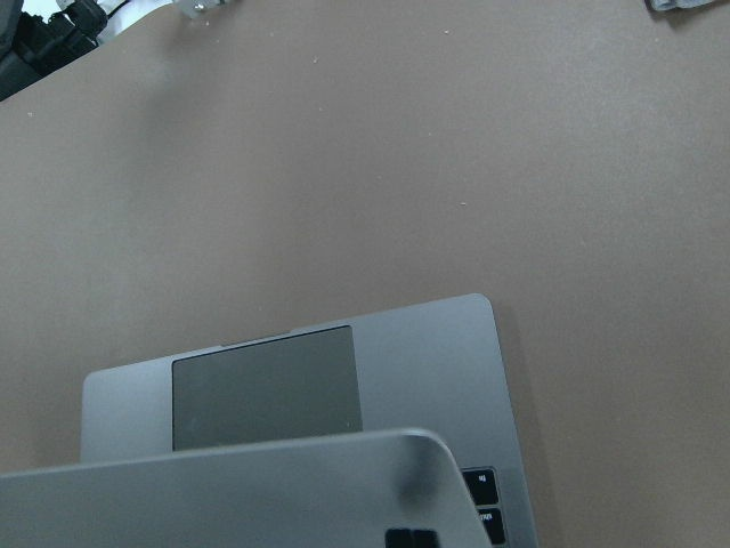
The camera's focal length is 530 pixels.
distance camera to the surface at 159,258 (cm)	42
the surface at 613,102 distance from the surface at 480,98 (cm)	8
Euclidean the surface at 335,188–the surface at 435,112 (cm)	9
the surface at 435,112 distance to camera (cm)	35
